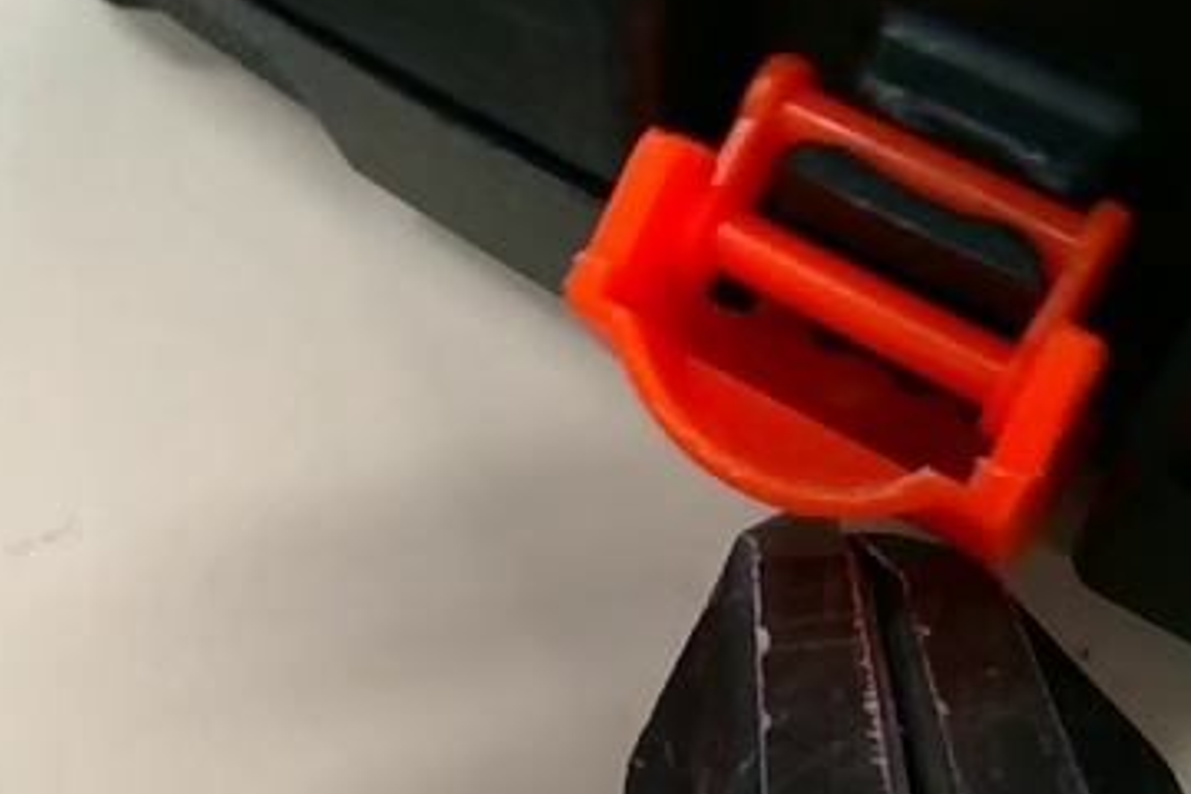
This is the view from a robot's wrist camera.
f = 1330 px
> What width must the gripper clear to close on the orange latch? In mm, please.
28 millimetres
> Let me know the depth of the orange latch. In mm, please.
79 millimetres
